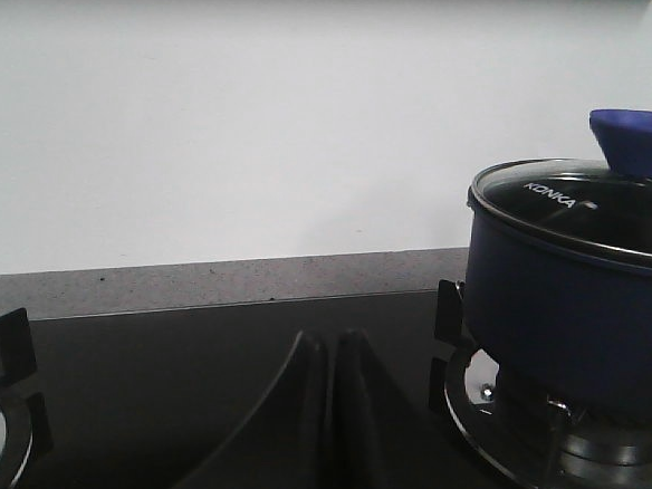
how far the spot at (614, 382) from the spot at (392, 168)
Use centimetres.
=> ~33.6 centimetres
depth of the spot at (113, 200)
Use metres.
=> ~0.523 metres
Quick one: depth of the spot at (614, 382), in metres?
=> ~0.263 metres
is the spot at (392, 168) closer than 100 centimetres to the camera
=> Yep
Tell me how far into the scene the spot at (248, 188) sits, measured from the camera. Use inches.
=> ~21.4 inches
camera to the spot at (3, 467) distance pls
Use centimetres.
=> ~31.3 centimetres
